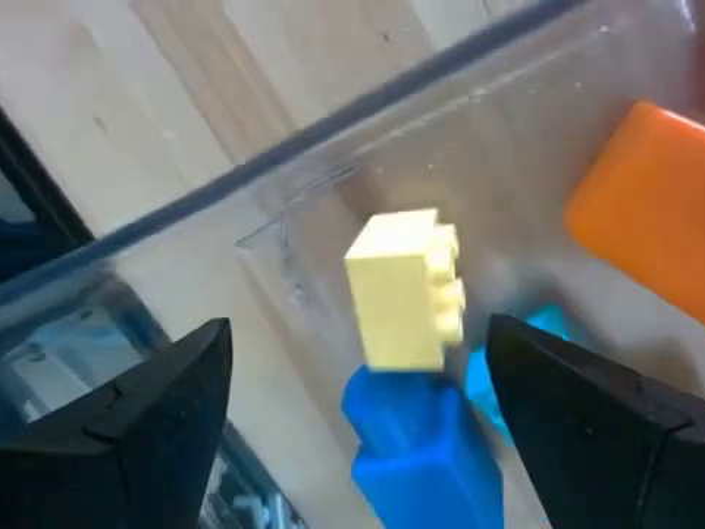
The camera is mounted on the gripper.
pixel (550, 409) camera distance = 3.3 in.
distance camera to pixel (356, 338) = 6.5 in.
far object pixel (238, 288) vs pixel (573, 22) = Pixel (238, 288).
